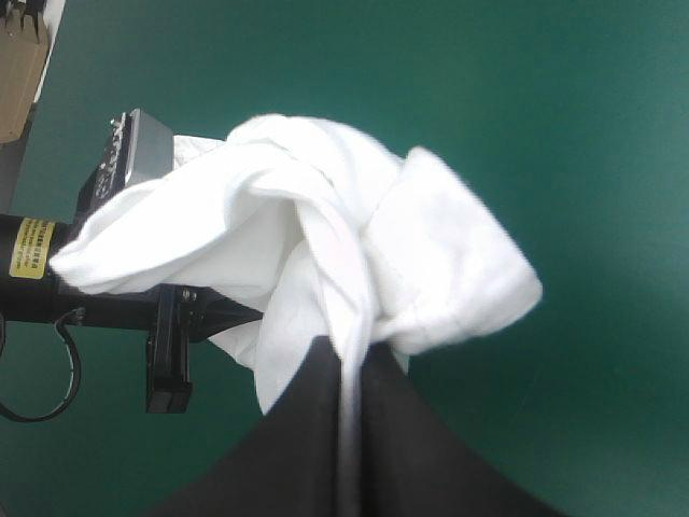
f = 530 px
Give the depth of the surface at (544,274) relative to the camera.
26.3 centimetres.
What's the z-distance of the surface at (635,318) from the camera?
23.3 centimetres.
Please tell me the depth of the surface at (502,373) as seen from the camera.
26.6 centimetres.
